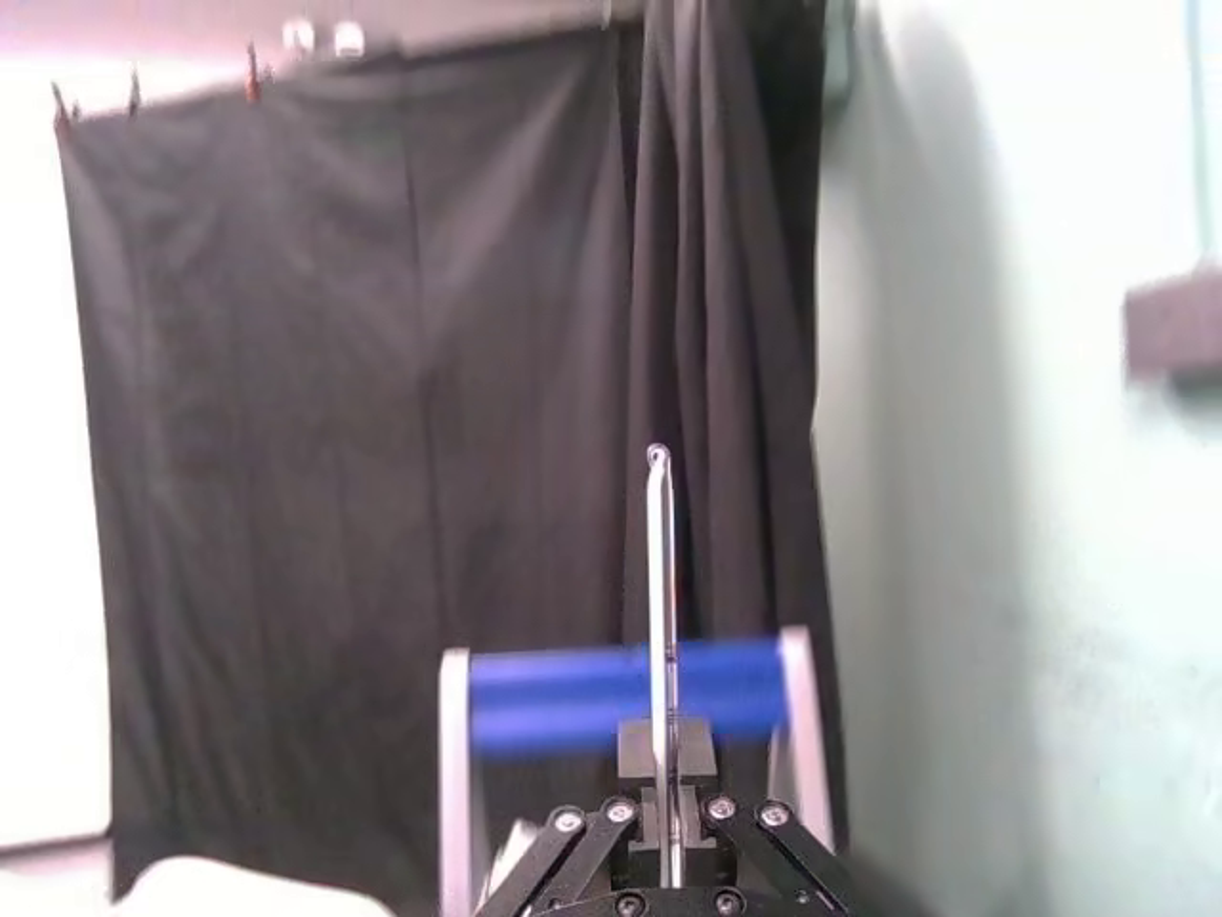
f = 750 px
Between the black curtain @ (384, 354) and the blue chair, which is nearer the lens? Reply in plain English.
The blue chair, by the look of it.
